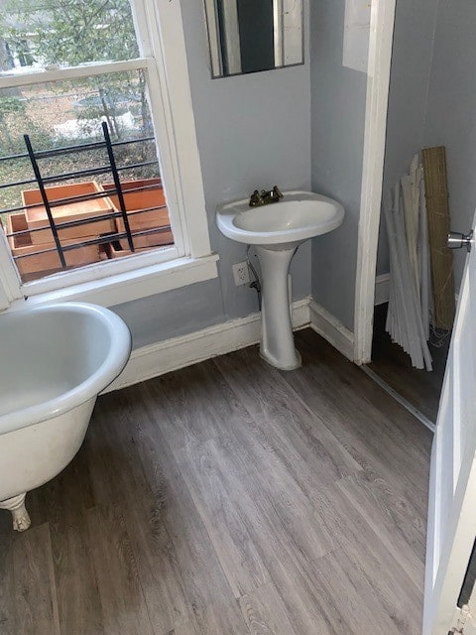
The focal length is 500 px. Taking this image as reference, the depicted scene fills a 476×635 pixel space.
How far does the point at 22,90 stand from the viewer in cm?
176

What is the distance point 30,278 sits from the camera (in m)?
2.12

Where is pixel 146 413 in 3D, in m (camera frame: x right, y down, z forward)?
(-0.40, 0.42, 2.21)

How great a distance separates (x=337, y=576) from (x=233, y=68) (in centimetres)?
181

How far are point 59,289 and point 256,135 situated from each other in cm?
106

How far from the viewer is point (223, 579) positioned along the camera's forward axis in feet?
5.12

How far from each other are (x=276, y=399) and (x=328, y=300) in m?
0.59

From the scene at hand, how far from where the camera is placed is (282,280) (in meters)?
2.20

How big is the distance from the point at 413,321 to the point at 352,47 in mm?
1171

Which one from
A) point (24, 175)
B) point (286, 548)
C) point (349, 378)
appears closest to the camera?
point (286, 548)

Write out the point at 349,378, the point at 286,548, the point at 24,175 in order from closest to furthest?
the point at 286,548 < the point at 24,175 < the point at 349,378

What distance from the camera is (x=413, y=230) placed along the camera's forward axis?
230cm

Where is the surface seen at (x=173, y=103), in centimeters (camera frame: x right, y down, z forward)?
(-25, -81, 191)

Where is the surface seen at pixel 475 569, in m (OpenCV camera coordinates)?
(0.61, 0.64, 1.29)

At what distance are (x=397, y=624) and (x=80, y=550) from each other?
3.33 feet

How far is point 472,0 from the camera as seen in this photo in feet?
6.65

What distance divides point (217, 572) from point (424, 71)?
7.36 ft

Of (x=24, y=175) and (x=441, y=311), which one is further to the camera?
(x=441, y=311)

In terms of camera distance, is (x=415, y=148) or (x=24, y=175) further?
(x=415, y=148)

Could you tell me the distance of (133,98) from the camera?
1935 mm

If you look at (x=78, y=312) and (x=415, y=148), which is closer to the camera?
(x=78, y=312)

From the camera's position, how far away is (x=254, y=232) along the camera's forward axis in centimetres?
197

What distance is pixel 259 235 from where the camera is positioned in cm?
190
